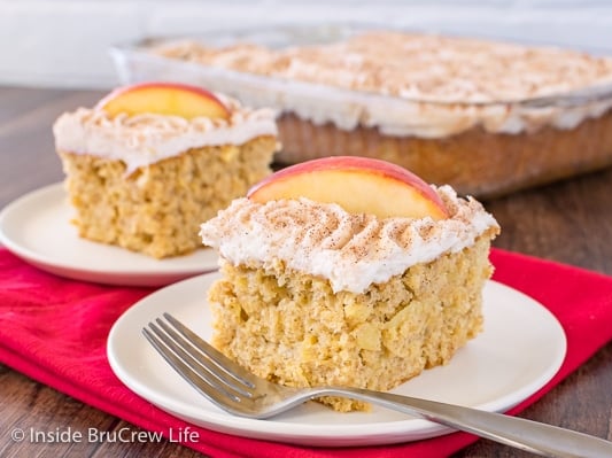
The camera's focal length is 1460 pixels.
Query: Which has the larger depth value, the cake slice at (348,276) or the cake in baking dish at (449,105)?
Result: the cake in baking dish
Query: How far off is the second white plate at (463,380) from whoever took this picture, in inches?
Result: Maybe 20 inches.
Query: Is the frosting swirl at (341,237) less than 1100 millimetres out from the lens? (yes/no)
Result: Yes
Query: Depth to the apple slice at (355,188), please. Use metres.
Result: Close to 0.50 metres.
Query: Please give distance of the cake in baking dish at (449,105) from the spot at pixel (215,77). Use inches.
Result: About 6 inches apart.
